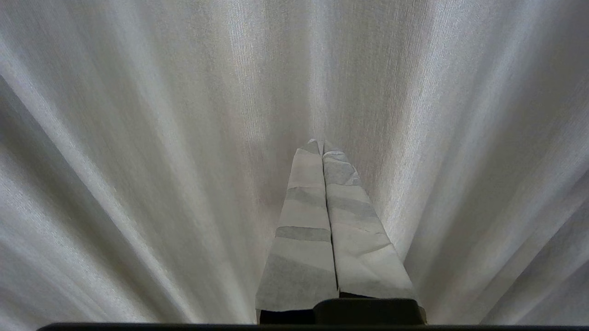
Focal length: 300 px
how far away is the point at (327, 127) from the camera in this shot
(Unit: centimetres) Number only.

25.3

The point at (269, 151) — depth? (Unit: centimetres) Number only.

27.0

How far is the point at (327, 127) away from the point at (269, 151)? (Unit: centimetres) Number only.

5.7

